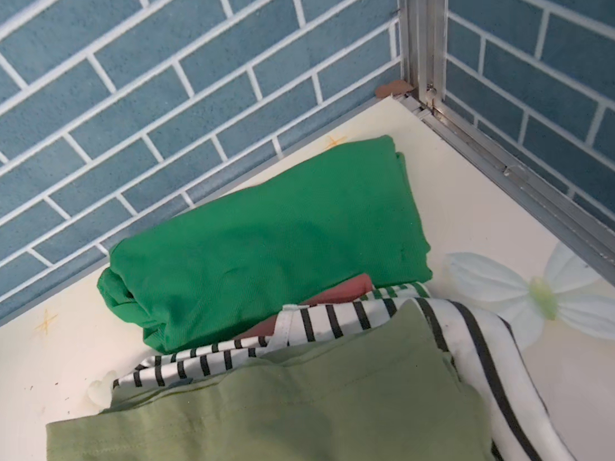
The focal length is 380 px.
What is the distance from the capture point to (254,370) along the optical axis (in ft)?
0.701

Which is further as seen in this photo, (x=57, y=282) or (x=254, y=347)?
(x=57, y=282)

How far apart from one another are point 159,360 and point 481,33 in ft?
1.304

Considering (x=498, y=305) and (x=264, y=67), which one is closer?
(x=498, y=305)

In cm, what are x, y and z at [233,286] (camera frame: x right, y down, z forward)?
(-6.5, 4.7, 31.9)

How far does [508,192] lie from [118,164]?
1.211 feet

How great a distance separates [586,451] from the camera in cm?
23.1

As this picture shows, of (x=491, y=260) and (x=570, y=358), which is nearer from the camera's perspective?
(x=570, y=358)

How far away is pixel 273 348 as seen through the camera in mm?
254

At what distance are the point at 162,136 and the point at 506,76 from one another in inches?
13.09

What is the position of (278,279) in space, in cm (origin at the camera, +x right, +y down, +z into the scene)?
(-2.7, 4.0, 31.5)

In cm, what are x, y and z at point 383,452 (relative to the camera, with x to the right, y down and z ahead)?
(3.6, 10.1, 18.2)

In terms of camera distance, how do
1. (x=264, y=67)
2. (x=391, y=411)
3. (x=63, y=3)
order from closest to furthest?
(x=391, y=411) < (x=63, y=3) < (x=264, y=67)

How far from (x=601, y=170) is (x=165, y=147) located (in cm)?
38.8

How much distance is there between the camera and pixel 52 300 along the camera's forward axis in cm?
39.9

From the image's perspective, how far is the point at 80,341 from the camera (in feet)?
1.165

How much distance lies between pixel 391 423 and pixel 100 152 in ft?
1.171

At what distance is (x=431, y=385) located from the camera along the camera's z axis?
0.608ft

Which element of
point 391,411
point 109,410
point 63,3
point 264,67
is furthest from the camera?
point 264,67

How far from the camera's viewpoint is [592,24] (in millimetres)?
310

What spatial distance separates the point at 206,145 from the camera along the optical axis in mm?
422

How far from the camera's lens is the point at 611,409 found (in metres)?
0.243

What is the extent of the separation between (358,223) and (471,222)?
3.61 inches
